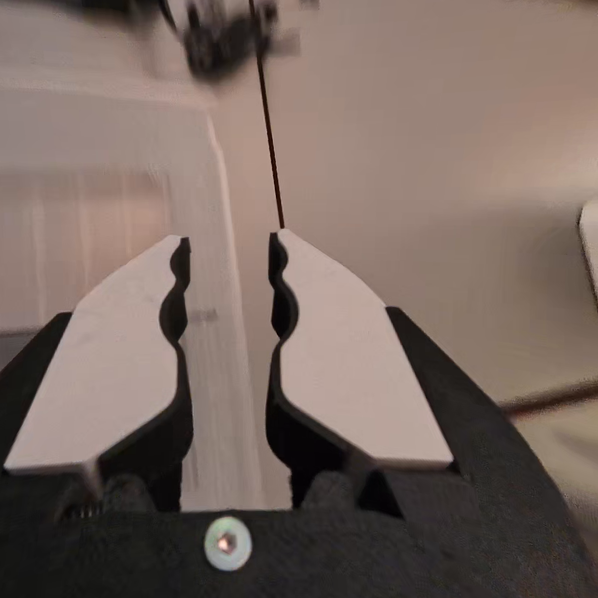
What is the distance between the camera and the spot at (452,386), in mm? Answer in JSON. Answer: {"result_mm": 83}
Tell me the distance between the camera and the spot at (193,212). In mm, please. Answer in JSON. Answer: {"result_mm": 346}
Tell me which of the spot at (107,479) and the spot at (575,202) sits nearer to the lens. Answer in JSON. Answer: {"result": "spot at (107,479)"}
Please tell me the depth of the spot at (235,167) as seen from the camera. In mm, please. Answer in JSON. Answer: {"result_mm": 369}
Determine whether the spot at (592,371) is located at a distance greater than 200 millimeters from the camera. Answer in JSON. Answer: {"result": true}
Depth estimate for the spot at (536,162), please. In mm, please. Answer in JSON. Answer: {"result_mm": 621}
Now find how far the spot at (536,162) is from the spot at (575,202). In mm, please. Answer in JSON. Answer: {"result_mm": 86}
